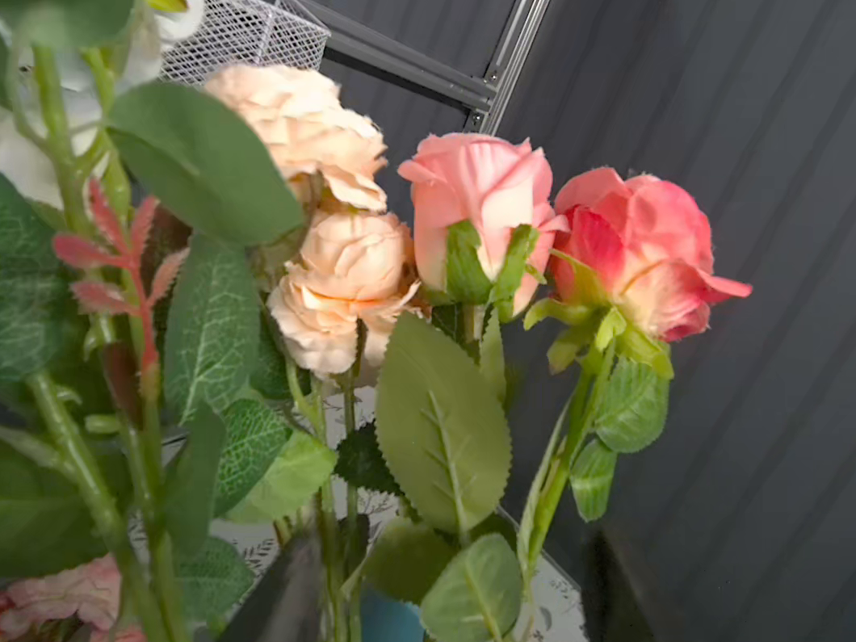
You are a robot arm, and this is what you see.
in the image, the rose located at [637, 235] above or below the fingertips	Above
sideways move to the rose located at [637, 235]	Right: 68mm
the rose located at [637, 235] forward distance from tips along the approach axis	116mm
